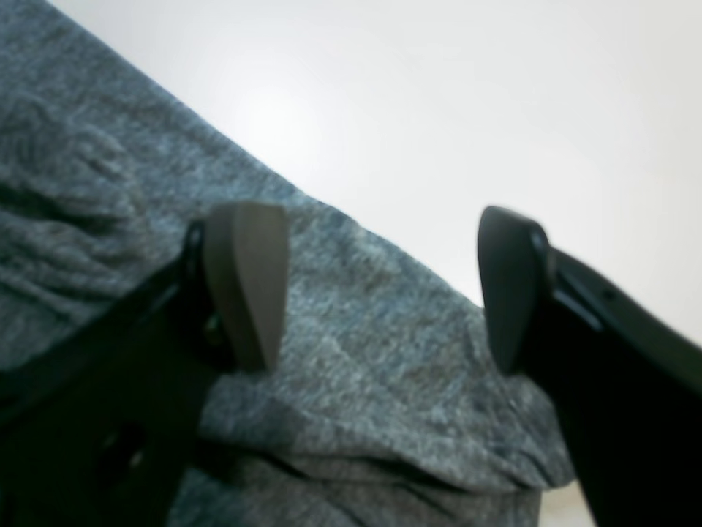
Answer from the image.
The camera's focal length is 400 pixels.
What's the camera depth reading for the point at column 252, row 475? Tell me briefly.
=> Maybe 16.9 cm.
How far is the point at column 227, row 483 from where the picture was taken? Answer in a sentence.
=> It's roughly 16.7 cm from the lens.
Give me the range from the camera to the point at column 665, row 195. Tell me briefly.
=> Roughly 26.2 cm.
Could you estimate how far the point at column 91, row 227 is from the camera? Answer in a sentence.
=> The point at column 91, row 227 sits about 18.5 cm away.
